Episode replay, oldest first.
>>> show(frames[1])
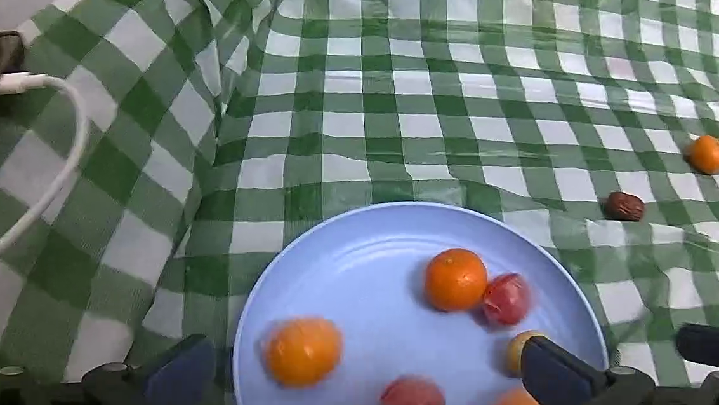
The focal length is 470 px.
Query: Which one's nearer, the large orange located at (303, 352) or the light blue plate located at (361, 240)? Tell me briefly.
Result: Should be the large orange.
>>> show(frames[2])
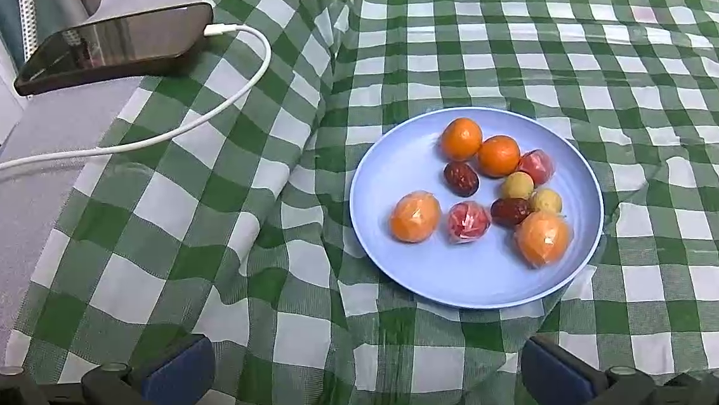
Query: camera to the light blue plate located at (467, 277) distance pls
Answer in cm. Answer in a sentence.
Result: The depth is 33.6 centimeters.
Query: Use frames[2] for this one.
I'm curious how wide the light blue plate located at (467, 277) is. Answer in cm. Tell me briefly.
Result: Roughly 19.8 centimeters.
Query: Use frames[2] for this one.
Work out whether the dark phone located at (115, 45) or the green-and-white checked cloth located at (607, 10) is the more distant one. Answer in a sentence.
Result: That's the green-and-white checked cloth.
